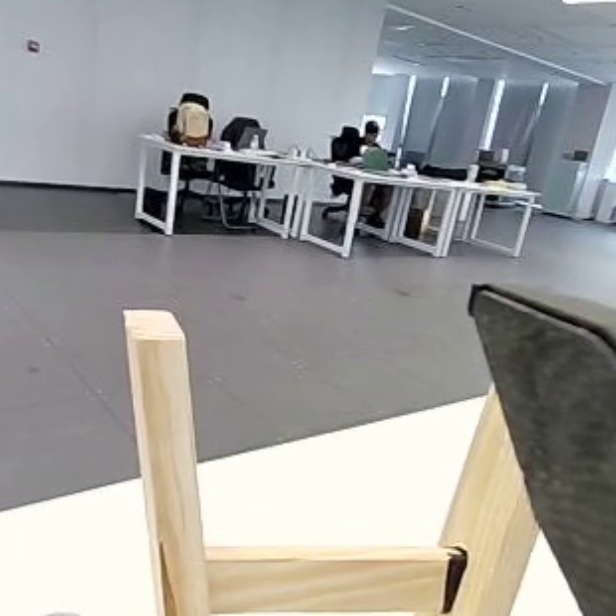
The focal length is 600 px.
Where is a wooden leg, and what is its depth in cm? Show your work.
Pixel: (189, 615)
Opposite edges: (149, 529), (200, 524)
Size in pixels = √((200 - 149)² + (529 - 524)²) = 51 px
Actual size ≈ 1.4 cm
Depth = focal length × actual size / size in pixels = 600 × 1.4 / 51 = 16.5 cm
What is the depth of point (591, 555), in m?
0.07
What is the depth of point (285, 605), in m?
0.18
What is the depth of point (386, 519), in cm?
51.2
